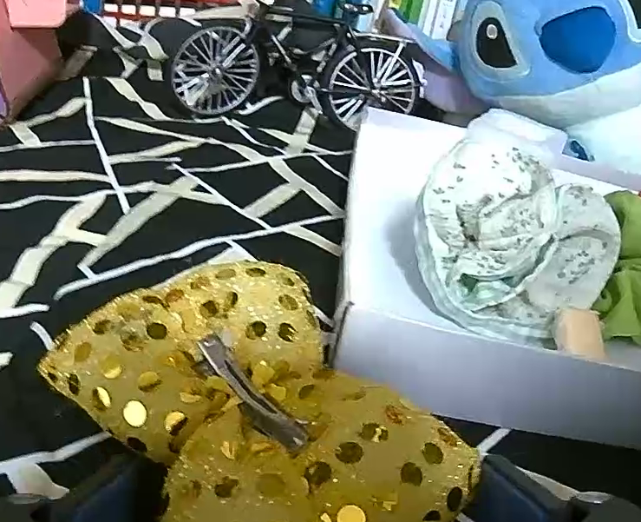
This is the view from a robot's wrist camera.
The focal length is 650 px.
camera-to-surface at (535, 312) distance ... 23.9 cm.
Euclidean distance the surface at (171, 28) to the surface at (309, 69) ... 10.2 cm.
excess range of the surface at (495, 386) relative to the surface at (413, 442) ... 5.9 cm.
depth of the surface at (183, 126) ... 40.5 cm.
the surface at (385, 25) depth from viewpoint ... 46.4 cm.
